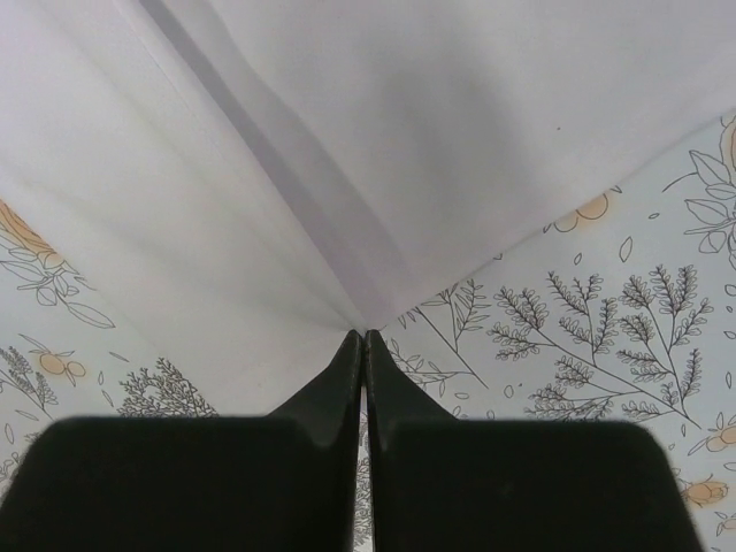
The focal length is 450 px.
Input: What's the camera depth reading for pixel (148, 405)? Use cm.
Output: ~21.2cm
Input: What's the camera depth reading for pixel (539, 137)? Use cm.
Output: ~15.2cm
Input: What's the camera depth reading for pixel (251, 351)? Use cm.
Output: ~19.5cm
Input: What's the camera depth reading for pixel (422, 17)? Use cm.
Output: ~13.8cm
